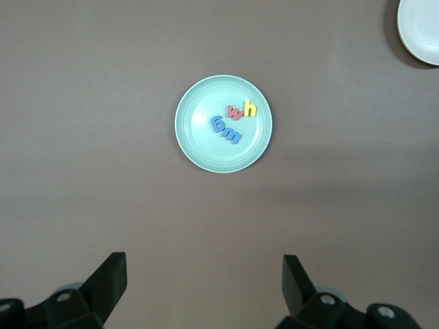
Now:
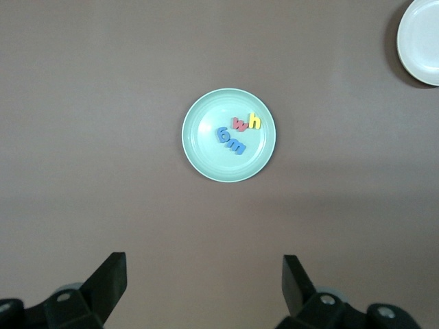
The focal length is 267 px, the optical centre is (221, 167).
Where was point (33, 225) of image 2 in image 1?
[27, 223]
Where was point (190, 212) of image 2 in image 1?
[186, 204]
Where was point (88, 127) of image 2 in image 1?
[78, 120]
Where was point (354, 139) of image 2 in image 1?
[354, 124]
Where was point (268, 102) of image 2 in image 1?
[263, 88]
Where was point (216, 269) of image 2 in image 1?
[215, 261]
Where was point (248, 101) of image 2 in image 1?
[243, 88]
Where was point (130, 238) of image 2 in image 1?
[126, 233]
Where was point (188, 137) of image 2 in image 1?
[182, 127]
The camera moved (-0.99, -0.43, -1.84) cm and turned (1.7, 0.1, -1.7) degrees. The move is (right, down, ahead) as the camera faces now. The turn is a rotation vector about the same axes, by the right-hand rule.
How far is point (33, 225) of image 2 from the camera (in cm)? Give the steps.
Same point in image 1: (27, 223)
Lens distortion: small
Corrected for the turn = (27, 223) rotated by (-1.7, -0.1, 1.7) degrees = (23, 226)
Parallax in x = 23 - 33 = -10 px
Pixels from centre = 23 - 221 = -198 px
Depth = (focal length * move right - pixels from centre * move ahead) / parallax = (267 * (-0.99) - (-198) * (-1.84)) / (-10) = (-264.33 - 364.32) / (-10) = -628.65 / (-10) = 62.9 cm
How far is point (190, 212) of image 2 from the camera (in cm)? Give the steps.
Same point in image 1: (186, 204)
Lens distortion: small
Corrected for the turn = (186, 204) rotated by (-1.7, -0.1, 1.7) degrees = (184, 211)
Parallax in x = 184 - 190 = -6 px, too small to triangulate
Depth ≈ 61.3 cm
